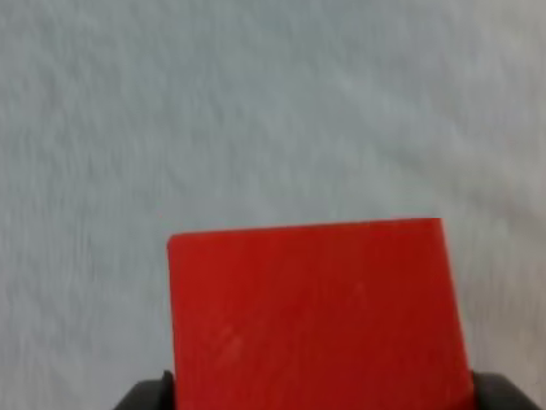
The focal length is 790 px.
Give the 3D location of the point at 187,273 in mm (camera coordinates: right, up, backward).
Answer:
(-12, -10, -114)

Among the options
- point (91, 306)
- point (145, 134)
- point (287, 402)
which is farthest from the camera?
point (145, 134)

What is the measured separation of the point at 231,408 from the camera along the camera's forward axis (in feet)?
0.343

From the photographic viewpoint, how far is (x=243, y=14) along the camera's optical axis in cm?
40.8

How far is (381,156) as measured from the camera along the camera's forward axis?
0.388m

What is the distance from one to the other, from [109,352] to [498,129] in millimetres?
217

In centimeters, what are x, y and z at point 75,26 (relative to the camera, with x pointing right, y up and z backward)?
(-9.9, 9.0, -40.0)

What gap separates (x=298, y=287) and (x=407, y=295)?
1.6cm

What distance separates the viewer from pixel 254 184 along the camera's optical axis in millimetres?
379

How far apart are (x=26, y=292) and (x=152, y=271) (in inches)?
2.20

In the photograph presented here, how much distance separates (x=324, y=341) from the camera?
109 mm

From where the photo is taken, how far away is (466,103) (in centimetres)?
40.0

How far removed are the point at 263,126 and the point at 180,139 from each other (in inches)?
1.62

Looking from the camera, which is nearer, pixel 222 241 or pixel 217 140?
pixel 222 241

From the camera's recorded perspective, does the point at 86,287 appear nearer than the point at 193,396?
No

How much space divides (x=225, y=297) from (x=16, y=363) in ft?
0.855

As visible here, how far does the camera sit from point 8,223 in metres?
0.364

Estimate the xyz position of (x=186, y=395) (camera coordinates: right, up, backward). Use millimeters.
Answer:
(-12, -25, -105)

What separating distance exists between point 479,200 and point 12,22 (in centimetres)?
24.7

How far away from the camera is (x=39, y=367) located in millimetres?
345

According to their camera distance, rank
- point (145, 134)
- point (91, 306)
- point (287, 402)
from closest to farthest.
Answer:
point (287, 402) → point (91, 306) → point (145, 134)

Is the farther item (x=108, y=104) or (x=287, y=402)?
(x=108, y=104)

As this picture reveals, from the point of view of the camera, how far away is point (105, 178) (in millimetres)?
375
